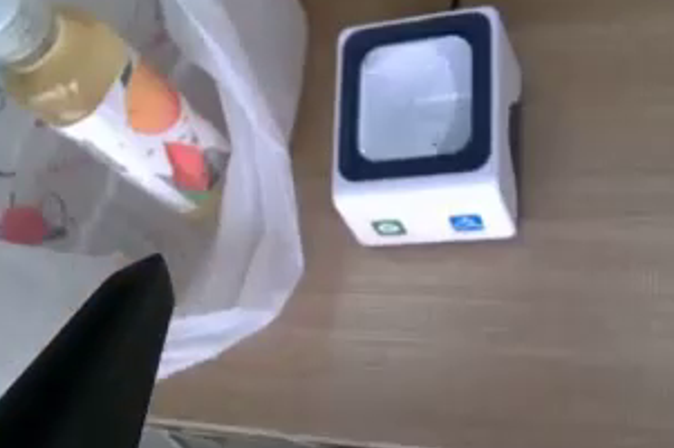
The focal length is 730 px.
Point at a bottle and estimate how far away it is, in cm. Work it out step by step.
Location: (75, 72)
Opposite edges: (67, 135), (128, 46)
Span in the image = sqrt((128 - 67)^2 + (135 - 46)^2) = 108 px
True span: about 5.6 cm
Depth = focal length * true span / span in the image = 730 * 5.6 / 108 = 37.9 cm
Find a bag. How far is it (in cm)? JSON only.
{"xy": [1, 222], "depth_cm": 49.0}
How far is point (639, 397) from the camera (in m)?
0.366
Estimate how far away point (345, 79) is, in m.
0.403
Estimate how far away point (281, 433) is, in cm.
42.2
